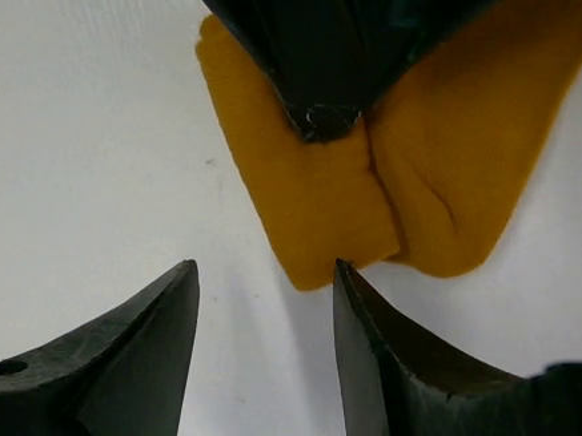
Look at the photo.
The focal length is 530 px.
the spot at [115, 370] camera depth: 80 mm
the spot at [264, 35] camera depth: 114 mm
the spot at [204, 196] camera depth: 191 mm
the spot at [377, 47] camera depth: 120 mm
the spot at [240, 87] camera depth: 150 mm
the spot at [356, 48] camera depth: 119 mm
